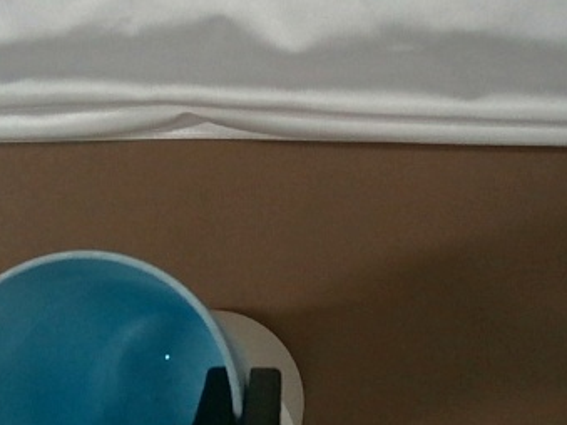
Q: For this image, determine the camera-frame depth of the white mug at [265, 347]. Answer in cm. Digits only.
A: 31.1
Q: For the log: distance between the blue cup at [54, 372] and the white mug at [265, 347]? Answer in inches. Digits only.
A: 5.3
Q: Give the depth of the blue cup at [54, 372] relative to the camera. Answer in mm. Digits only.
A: 190
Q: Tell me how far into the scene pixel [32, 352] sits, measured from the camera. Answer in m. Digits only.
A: 0.182
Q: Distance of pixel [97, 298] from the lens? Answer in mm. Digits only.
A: 193
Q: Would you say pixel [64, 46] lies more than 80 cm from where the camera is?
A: nope
